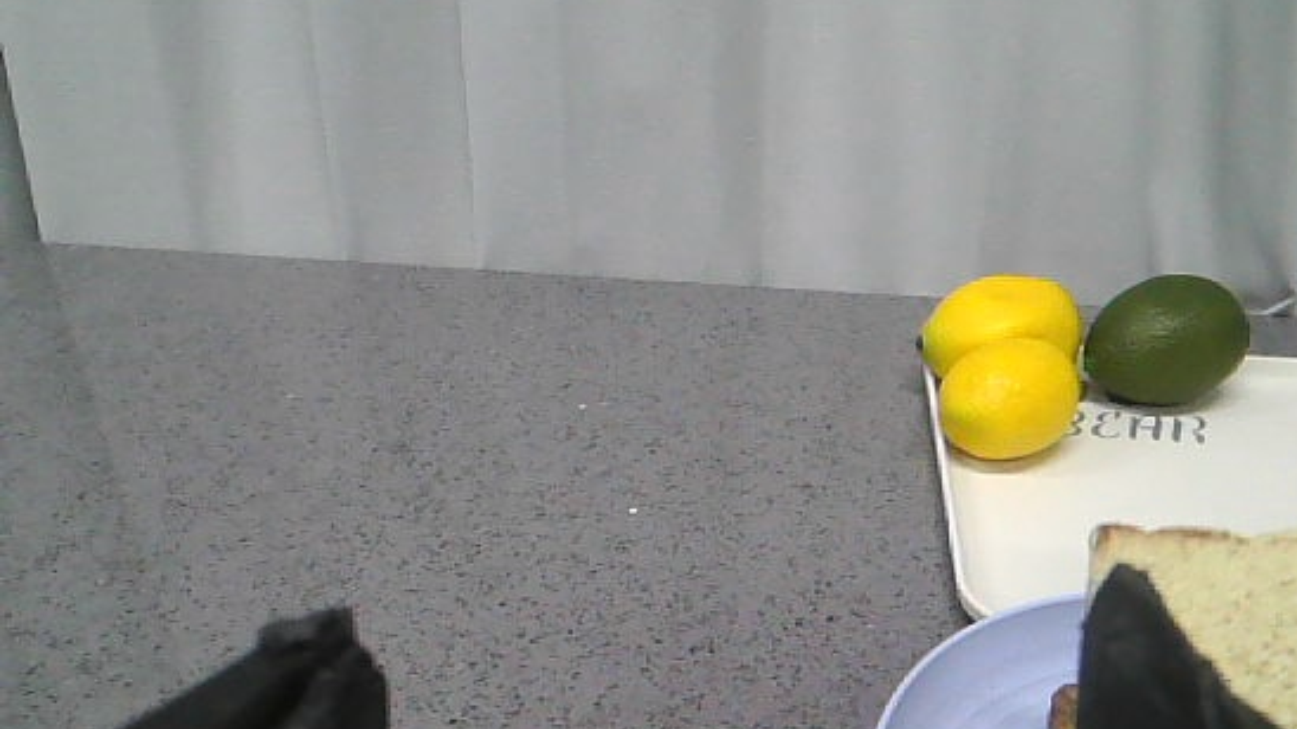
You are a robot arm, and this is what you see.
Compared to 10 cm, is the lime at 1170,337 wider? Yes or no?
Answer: No
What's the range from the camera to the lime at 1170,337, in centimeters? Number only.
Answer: 59
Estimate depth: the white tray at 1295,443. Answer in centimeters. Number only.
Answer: 59
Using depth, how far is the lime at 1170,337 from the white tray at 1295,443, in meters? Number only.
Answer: 0.08
